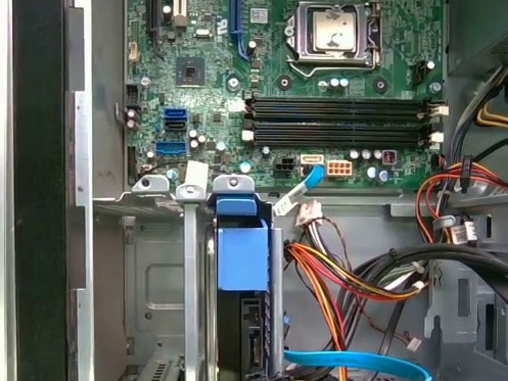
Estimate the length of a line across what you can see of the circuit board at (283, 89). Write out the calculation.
Physical size ≈ 24.6 cm
Edge pixels: (127, 89), (442, 89)
Size in pixels = 442 - 127 = 315 px
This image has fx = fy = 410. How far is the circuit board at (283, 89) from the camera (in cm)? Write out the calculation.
Distance from the camera = focal length × physical size / size in pixels = 410 × 24.6 / 315 = 32.0 cm
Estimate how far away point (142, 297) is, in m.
0.33
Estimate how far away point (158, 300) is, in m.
0.33
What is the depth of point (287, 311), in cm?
33.1
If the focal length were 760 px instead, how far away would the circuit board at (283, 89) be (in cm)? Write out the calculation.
Distance from the camera = focal length × physical size / size in pixels = 760 × 24.6 / 315 = 59.4 cm
